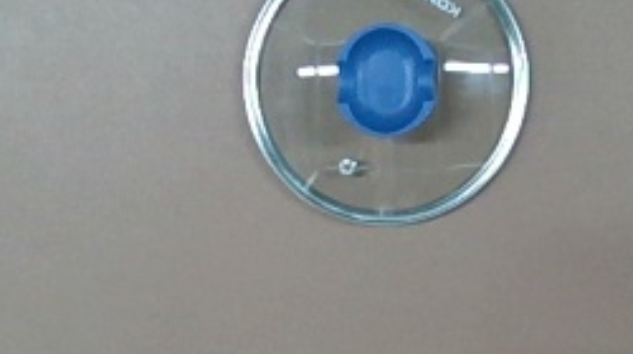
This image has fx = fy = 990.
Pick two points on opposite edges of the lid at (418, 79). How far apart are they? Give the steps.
Real size ≈ 17.3 cm
Endpoints: (244, 79), (527, 79)
Apparent size = 527 − 244 = 283 px
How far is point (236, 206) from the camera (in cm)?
61.9
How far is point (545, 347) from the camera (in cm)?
63.2
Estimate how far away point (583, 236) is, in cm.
61.9
